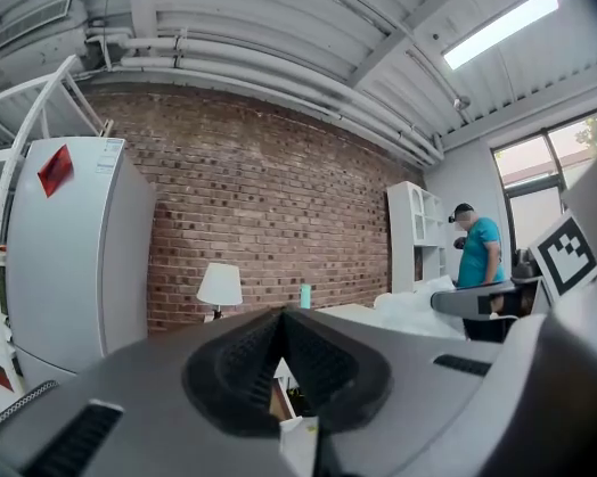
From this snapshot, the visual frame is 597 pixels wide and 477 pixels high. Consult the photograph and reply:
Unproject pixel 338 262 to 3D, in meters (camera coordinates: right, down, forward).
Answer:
(0.344, 0.204, 1.456)

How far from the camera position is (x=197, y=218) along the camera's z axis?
963 millimetres

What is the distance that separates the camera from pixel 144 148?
79.0cm

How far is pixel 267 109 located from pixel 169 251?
4.493 feet

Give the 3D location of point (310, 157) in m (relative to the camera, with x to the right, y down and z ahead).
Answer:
(0.114, -0.704, 1.409)

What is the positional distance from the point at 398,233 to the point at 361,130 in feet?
3.82

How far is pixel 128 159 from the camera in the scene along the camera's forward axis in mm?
408

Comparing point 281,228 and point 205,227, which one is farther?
point 281,228

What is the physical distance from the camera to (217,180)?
1.03 m

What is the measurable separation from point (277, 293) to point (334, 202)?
896 mm

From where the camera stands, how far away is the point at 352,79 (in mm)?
1236

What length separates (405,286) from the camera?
1.55m

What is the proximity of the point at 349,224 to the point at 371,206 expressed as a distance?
1.342ft

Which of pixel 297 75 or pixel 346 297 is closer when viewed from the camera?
pixel 297 75

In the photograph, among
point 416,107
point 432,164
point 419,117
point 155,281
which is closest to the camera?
point 155,281

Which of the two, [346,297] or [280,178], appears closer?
[280,178]

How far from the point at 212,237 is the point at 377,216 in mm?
1586

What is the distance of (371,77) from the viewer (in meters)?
1.11

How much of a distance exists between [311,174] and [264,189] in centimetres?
45.1

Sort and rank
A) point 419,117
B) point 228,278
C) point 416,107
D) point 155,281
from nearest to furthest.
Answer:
point 228,278 < point 155,281 < point 416,107 < point 419,117

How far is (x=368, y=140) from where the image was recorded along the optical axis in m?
1.86

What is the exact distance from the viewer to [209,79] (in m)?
0.87

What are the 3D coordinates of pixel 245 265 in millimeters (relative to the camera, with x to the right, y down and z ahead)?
(-345, 183, 1090)
